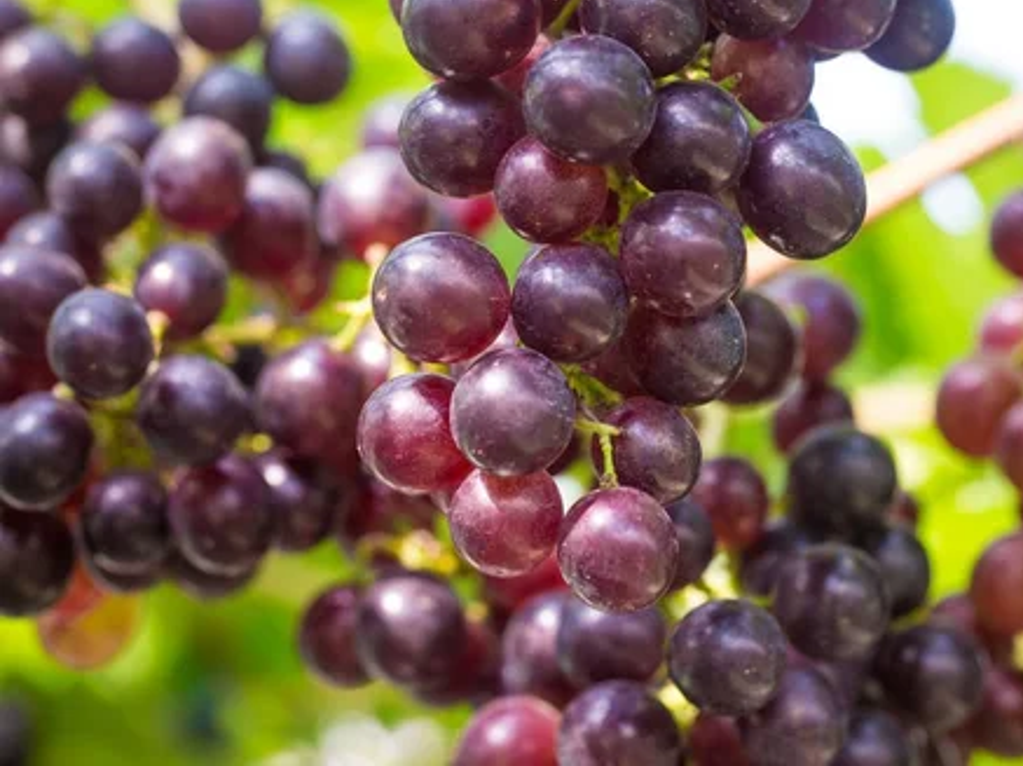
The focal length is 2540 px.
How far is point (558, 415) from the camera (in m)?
0.356
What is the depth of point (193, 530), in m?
0.443
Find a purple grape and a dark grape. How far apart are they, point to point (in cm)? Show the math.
Purple grape: at (801, 190), depth ≈ 37.0 cm
Dark grape: at (441, 298), depth ≈ 36.3 cm
Difference across the image ≈ 5.4 cm
Depth difference = 37.0 − 36.3 = 0.7 cm
Total distance = √(difference across the image² + depth difference²) = √(5.4² + 0.7²) = 5.4 cm
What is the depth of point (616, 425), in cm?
37.2
